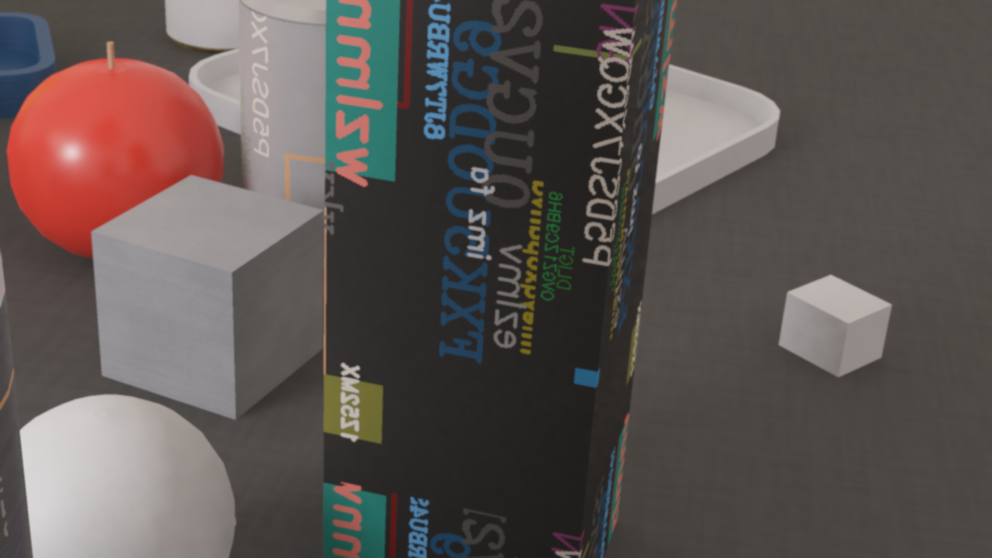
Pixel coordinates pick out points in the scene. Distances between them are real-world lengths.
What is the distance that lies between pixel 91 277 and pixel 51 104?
7.0cm

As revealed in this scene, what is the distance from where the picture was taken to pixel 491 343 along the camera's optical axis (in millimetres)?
380

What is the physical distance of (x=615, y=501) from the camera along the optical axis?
1.511 feet

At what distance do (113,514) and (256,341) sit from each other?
14.4 cm

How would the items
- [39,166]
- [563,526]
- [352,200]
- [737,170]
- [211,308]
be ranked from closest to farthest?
[352,200] < [563,526] < [211,308] < [39,166] < [737,170]

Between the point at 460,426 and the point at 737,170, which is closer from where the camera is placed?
the point at 460,426

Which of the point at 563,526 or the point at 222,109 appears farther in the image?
the point at 222,109

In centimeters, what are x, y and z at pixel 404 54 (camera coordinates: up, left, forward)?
(5.2, 2.1, 35.2)

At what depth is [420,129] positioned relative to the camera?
35.9 cm

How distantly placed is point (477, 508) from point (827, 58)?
559 mm

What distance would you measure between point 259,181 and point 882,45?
18.44 inches

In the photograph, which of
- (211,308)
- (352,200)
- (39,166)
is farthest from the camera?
(39,166)

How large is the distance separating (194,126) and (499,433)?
24.7 cm

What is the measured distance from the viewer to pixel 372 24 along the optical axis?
351 millimetres

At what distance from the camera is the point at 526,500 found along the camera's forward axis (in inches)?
15.65

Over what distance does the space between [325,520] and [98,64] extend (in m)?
0.251

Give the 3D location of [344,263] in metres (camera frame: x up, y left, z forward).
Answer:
(0.004, 0.038, 0.381)

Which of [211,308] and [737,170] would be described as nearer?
[211,308]

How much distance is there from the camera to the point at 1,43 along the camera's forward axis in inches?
31.91

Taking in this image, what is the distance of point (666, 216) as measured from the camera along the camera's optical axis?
2.225ft

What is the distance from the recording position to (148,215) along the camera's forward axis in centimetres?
52.0

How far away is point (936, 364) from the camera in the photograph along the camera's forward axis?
57.3cm

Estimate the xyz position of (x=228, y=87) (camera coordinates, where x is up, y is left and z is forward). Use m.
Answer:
(0.099, 0.138, 0.782)
